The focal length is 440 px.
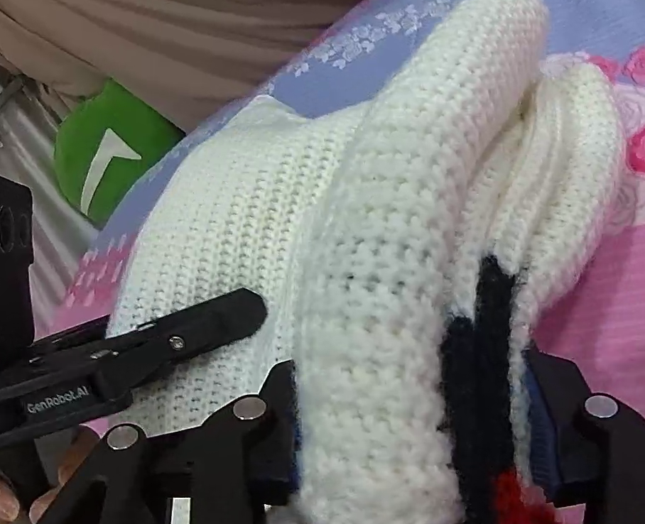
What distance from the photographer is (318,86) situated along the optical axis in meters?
0.414

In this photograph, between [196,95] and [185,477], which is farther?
[196,95]

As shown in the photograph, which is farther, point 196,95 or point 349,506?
point 196,95

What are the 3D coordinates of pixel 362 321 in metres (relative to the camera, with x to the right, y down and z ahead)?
(0.008, 0.012, 0.085)

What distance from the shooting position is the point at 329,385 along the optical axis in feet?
0.276

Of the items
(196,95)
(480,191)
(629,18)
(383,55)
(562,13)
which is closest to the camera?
(480,191)

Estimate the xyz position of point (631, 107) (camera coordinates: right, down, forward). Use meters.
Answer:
(0.144, -0.072, 0.160)

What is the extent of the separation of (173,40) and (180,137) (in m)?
0.247

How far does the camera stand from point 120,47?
2.166ft

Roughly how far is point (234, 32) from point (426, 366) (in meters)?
0.637

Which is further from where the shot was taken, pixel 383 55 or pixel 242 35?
pixel 242 35

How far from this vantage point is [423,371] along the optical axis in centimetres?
8.2

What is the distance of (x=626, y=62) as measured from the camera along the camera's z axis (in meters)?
0.171

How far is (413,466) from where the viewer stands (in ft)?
0.247

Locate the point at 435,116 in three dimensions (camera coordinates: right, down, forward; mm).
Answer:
(25, -33, 93)

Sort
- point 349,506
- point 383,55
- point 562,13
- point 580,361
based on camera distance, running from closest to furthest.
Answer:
point 349,506 → point 580,361 → point 562,13 → point 383,55

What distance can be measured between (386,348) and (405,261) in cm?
1.8

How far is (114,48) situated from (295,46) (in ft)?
1.170

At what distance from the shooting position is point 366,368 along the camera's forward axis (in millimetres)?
83

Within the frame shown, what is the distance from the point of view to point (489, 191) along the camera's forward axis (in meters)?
0.109

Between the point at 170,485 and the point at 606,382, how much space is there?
135 millimetres

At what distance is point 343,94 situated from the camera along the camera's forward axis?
1.249ft

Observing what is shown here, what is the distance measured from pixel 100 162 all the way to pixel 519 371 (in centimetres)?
93.0
